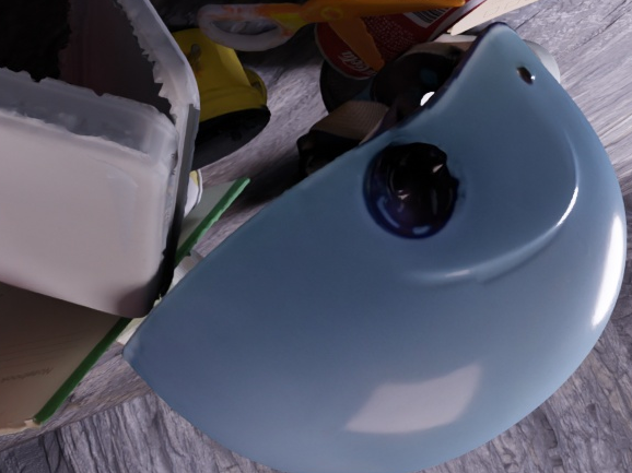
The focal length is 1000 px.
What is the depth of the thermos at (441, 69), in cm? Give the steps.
Edges: (320, 85), (547, 51)
Actual span across the view ≈ 15.7 cm
Apparent span = √((547 - 320)² + (85 - 51)²) = 230 px
Depth = focal length · actual span / apparent span = 1000 · 15.7 / 230 = 68.3 cm
